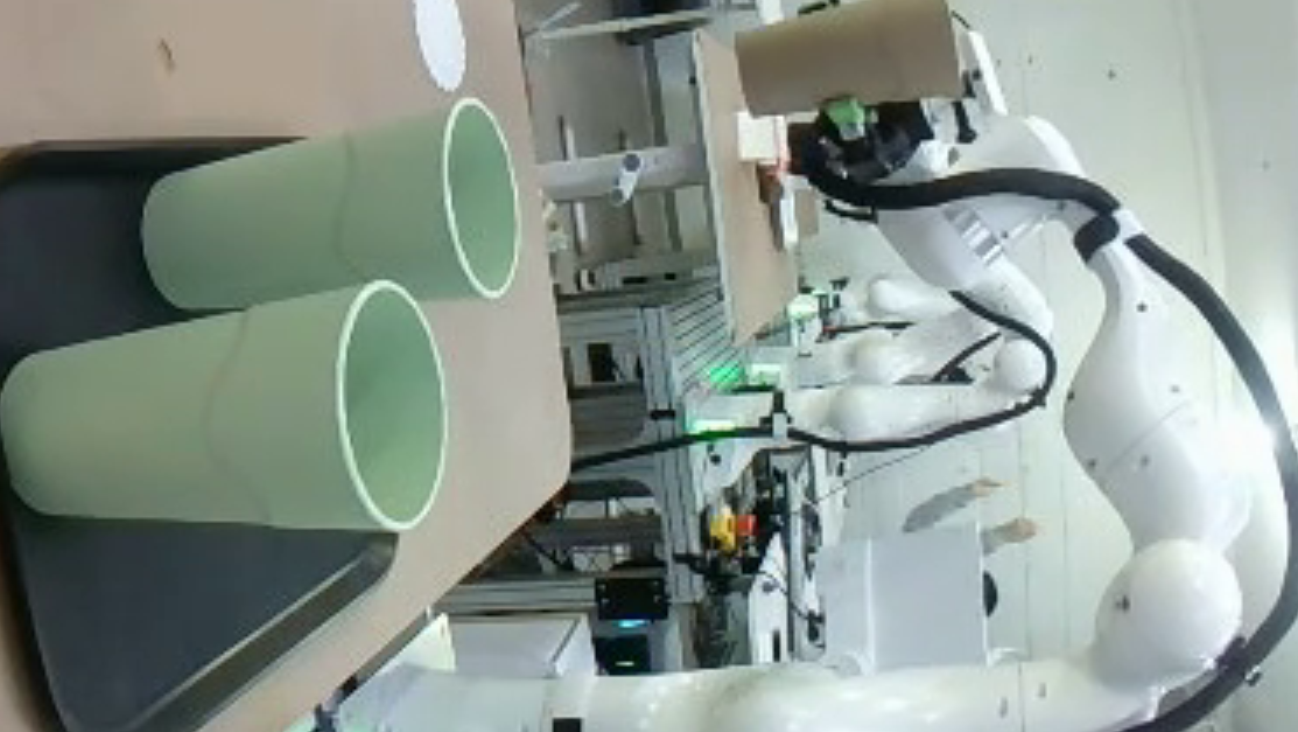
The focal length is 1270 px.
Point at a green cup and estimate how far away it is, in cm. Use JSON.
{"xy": [299, 411], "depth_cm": 41.1}
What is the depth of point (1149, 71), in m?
4.49
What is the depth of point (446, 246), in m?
0.52
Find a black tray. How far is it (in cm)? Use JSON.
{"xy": [148, 621], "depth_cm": 55.9}
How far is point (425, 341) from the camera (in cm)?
47.2
